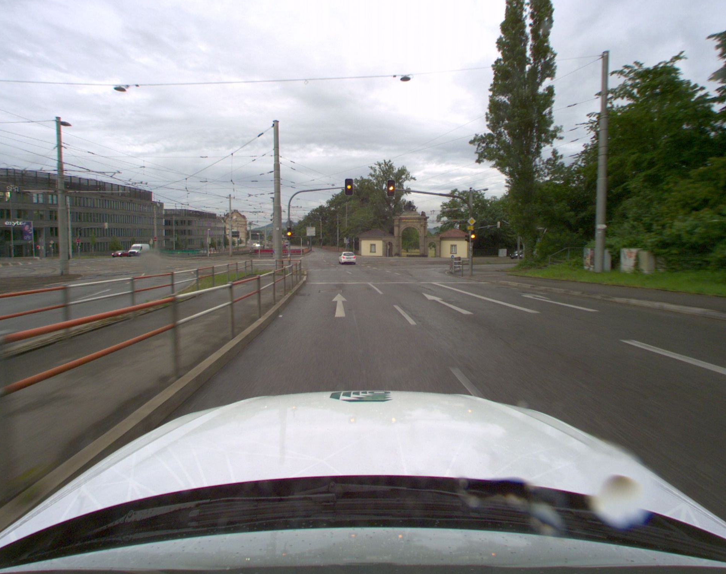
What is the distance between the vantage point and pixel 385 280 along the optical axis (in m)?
21.8

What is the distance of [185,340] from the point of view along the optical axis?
6.45 m

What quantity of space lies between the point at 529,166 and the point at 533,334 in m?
22.8

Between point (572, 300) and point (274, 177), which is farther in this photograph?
point (274, 177)

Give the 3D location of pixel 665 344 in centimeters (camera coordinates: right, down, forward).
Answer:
(502, 91, 637)

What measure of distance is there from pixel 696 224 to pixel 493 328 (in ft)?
39.0

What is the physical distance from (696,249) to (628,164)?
13.5 meters

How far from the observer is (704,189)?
17.0m

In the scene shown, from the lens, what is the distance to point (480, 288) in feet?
56.1

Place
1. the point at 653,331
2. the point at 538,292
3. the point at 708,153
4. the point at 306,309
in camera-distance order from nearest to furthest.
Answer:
1. the point at 653,331
2. the point at 306,309
3. the point at 538,292
4. the point at 708,153

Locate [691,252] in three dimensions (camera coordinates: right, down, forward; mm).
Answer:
(12710, -1341, 14489)

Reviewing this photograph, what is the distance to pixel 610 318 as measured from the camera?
28.8 ft

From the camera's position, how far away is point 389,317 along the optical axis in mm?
9110

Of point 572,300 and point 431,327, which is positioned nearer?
point 431,327

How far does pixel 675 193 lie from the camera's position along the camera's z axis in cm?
1754

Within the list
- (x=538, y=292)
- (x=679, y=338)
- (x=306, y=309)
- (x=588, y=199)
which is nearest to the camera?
(x=679, y=338)

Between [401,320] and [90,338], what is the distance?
6.16 metres

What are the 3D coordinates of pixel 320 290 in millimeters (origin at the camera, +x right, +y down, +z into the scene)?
(-1811, 119, 15726)

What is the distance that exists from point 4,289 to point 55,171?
1162 centimetres

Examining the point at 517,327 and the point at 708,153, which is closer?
the point at 517,327

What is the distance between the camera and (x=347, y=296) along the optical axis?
13756 millimetres

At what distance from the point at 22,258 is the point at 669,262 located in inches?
4190

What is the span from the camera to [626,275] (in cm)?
1707
